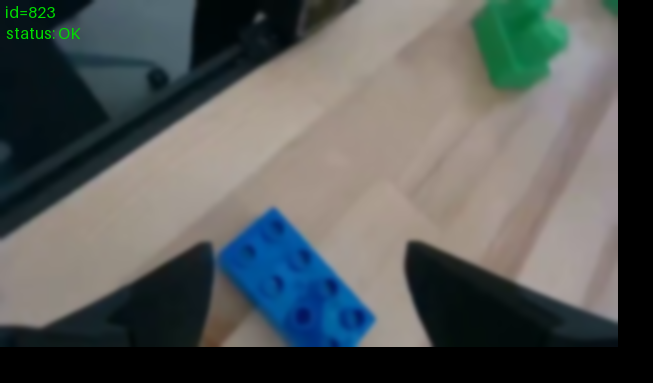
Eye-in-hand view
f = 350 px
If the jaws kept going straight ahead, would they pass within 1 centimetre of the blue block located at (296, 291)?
no
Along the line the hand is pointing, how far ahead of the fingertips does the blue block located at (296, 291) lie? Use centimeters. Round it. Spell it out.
two centimetres
